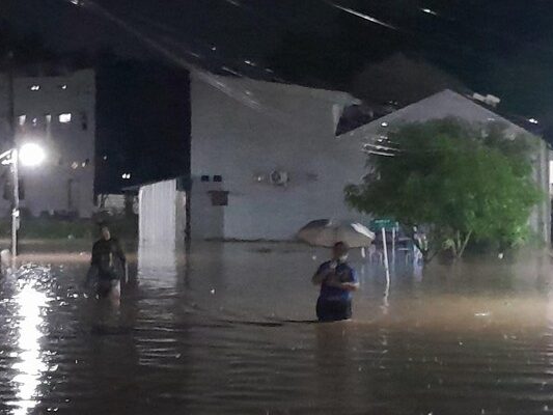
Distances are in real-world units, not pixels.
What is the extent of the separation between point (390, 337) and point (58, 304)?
7.00 meters

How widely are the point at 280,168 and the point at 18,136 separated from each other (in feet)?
52.1

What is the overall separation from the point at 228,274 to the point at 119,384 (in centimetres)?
1719

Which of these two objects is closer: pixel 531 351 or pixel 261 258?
pixel 531 351

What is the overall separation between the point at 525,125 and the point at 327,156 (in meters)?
8.70

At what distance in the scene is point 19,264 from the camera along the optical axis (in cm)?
3304

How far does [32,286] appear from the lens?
81.9 ft

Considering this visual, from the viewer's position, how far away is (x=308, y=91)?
5314cm

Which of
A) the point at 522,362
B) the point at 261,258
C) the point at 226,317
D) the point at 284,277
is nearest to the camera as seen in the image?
the point at 522,362

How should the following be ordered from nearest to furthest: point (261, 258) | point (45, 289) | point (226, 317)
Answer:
point (226, 317) < point (45, 289) < point (261, 258)

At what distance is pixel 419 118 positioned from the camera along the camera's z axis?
165ft

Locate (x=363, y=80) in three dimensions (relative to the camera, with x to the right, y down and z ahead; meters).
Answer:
(4.54, -6.61, 63.86)

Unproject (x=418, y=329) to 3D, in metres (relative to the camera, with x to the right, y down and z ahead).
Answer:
(2.04, 1.75, 17.57)

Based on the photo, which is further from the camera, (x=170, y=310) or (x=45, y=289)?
(x=45, y=289)

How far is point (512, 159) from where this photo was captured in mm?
39141

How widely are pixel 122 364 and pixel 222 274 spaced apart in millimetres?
15729

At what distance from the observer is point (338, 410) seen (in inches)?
430

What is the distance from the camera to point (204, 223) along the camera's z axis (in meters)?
54.8

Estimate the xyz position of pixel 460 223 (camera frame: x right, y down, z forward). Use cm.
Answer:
(545, 48, 3641)

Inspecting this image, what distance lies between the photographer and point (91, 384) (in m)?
12.4

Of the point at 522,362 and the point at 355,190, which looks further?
the point at 355,190

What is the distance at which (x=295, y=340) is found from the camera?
632 inches

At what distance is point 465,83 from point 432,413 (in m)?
55.4
